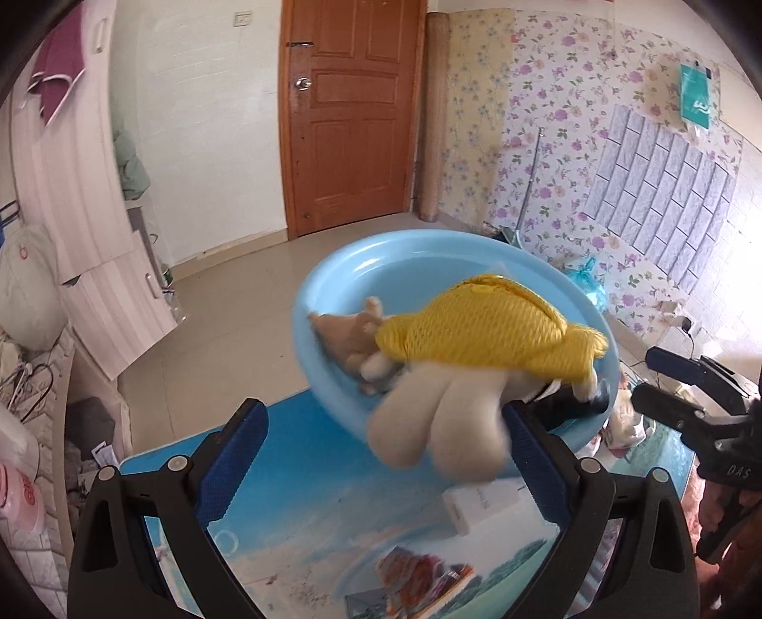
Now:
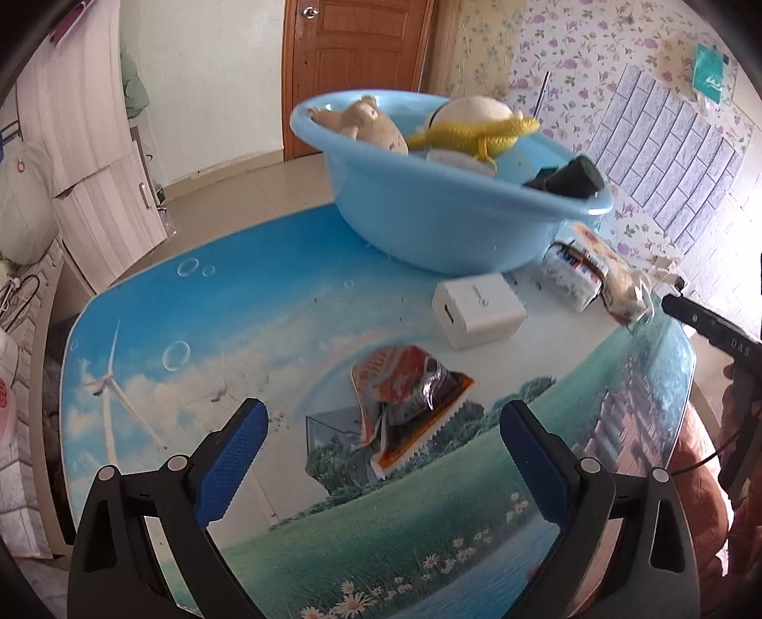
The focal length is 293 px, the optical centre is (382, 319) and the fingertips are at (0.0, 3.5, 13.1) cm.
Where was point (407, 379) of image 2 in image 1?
[421, 584]
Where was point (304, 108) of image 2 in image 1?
[304, 311]
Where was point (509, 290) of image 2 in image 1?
[509, 485]
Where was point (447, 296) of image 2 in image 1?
[454, 503]
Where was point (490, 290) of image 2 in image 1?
[492, 490]
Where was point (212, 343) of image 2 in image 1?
[256, 536]
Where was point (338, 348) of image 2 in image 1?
[364, 543]
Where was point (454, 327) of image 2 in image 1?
[460, 523]
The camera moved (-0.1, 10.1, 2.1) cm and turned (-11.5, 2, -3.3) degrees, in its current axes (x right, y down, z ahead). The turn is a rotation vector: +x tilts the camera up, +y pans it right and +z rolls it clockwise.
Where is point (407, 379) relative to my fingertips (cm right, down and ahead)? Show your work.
Match in image 1: (421, 584)
Lens distortion: too large to triangulate
Depth by eye ≈ 12.1 cm
Right of the camera = (x - centre x) * depth / focal length = (407 - 382) * 12.1 / 293 = 1.0 cm
Down from the camera = (y - centre y) * depth / focal length = (379 - 319) * 12.1 / 293 = 2.5 cm
From the fingertips = (right, down, depth) - fingertips = (1.0, 2.5, 12.1) - (0.0, 3.5, 13.1) = (1.0, -1.0, -1.0) cm
Between the fingers? maybe
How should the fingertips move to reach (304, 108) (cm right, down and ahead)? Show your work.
Match in image 1: (304, 311)
Lens distortion: too large to triangulate
Depth by eye ≈ 16.2 cm
Right of the camera ≈ -5.5 cm
Down from the camera ≈ -14.9 cm
From the fingertips = (right, down, depth) - fingertips = (-5.5, -14.9, 16.2) - (0.0, 3.5, 13.1) = (-5.5, -18.4, 3.1) cm
Between the fingers? no
